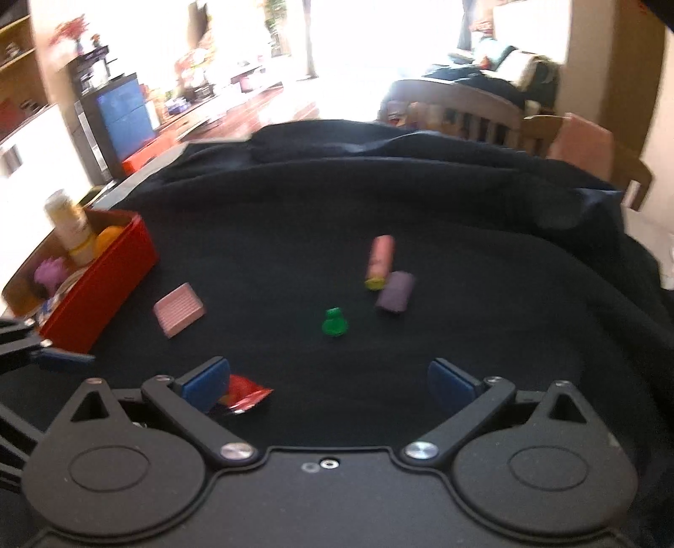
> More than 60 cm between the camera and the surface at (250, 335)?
No
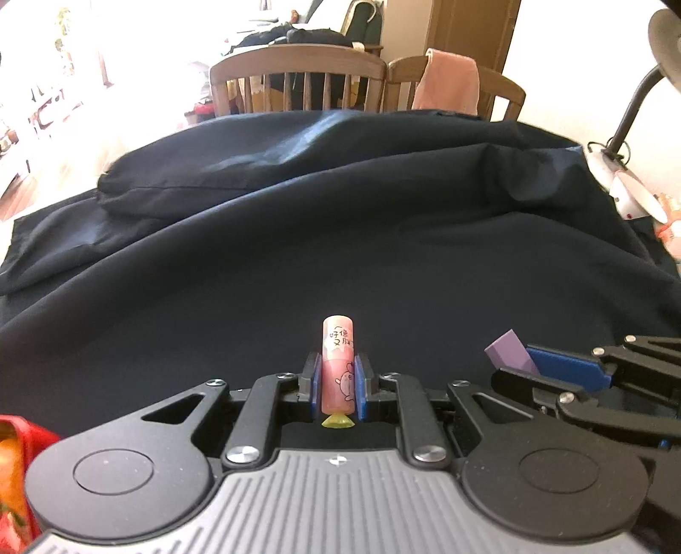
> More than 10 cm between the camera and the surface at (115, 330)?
Yes
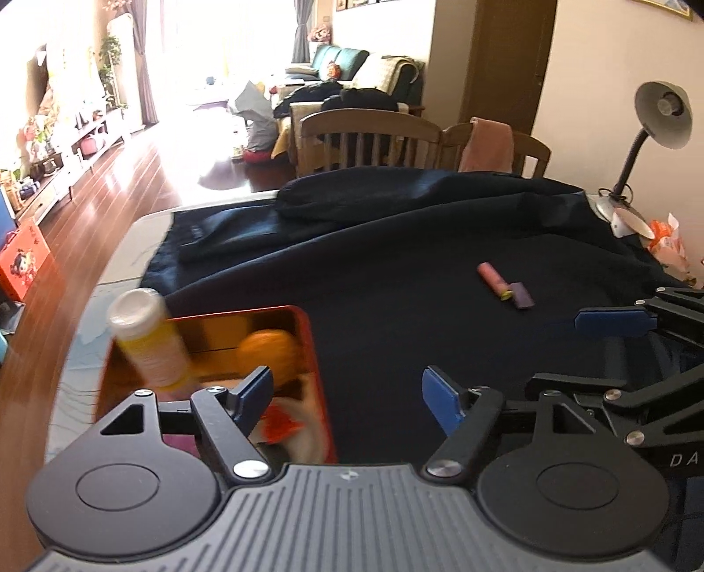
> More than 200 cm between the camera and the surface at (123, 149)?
Yes
